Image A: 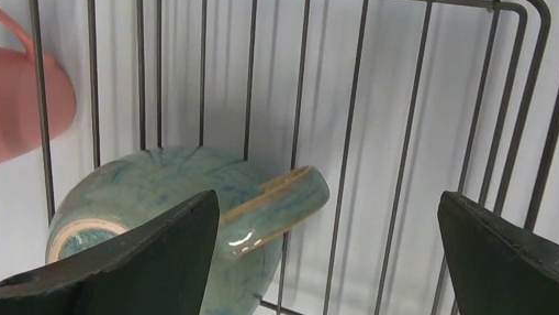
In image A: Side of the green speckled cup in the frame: left.
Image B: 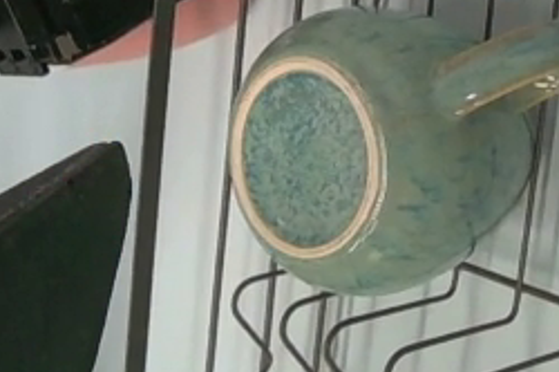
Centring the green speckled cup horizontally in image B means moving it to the left.
